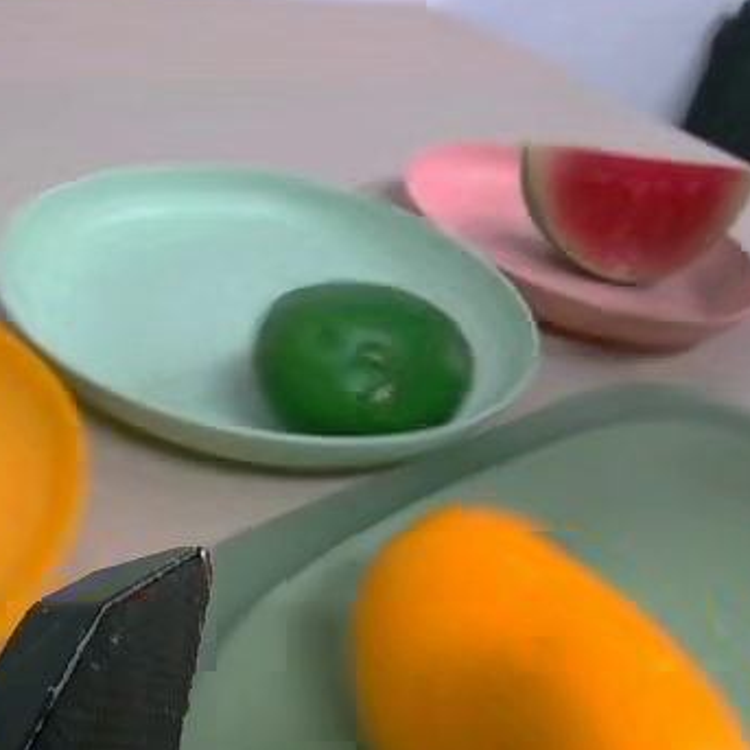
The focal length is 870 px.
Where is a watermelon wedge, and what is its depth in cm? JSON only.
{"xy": [628, 217], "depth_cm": 38.0}
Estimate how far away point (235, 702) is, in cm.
18.7
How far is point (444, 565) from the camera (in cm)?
16.5
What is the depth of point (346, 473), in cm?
26.4
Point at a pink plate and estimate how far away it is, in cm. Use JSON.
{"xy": [633, 322], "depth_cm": 37.4}
